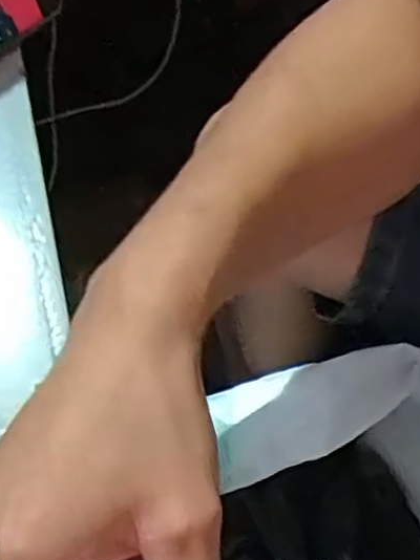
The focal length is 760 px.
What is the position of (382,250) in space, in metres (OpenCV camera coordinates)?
(0.095, -0.016, 0.426)

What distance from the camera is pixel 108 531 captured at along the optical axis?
233mm

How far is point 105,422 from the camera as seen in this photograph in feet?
0.79

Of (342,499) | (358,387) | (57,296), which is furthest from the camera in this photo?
(342,499)

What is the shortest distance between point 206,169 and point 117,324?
83mm

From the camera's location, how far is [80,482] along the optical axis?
0.23 metres

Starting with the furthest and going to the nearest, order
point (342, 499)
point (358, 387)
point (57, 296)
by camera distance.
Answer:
point (342, 499)
point (358, 387)
point (57, 296)

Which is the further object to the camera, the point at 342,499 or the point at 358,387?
the point at 342,499

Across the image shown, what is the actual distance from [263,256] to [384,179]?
0.08 metres

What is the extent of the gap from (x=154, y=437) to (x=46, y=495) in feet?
0.13

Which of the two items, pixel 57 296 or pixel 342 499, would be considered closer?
pixel 57 296

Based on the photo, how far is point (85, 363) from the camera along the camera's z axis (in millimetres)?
257

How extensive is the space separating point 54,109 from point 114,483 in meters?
0.48

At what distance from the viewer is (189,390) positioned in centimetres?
25.9

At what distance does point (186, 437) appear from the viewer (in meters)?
0.25

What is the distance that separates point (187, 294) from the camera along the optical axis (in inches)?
10.64

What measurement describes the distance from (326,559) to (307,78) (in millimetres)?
311

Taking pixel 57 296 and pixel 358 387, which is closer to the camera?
pixel 57 296

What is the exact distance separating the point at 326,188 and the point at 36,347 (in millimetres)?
151

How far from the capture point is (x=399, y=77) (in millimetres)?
347

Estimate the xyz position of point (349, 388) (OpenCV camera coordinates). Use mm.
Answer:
(83, 66, 454)

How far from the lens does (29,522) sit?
22.4 centimetres

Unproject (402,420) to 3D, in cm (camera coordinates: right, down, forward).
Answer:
(13.1, 9.6, 51.4)
